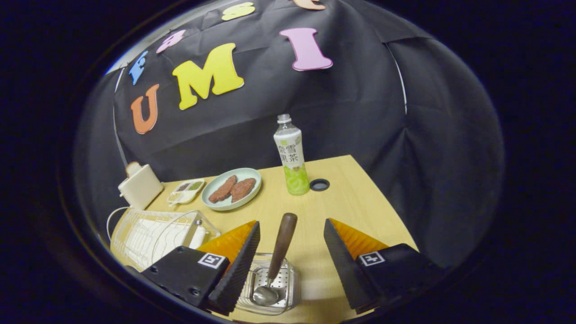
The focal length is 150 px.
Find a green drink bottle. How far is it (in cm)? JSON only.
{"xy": [289, 134], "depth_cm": 28.4}
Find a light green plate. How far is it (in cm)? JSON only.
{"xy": [245, 172], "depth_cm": 50.4}
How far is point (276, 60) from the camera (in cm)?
41.8
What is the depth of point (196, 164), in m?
0.621
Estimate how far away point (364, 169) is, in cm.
66.2
